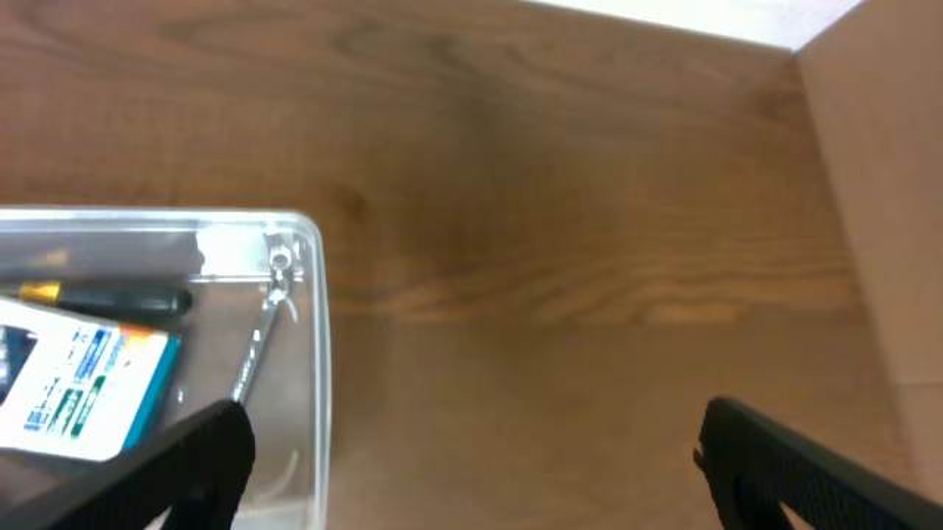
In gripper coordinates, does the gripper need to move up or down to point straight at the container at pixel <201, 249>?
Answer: Down
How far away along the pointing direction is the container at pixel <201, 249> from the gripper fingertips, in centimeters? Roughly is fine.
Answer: Roughly 20 centimeters
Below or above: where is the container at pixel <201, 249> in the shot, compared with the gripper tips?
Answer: Above
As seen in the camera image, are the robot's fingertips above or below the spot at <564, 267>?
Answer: Below
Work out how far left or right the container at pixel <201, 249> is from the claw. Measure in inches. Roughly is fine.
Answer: Left 7 inches
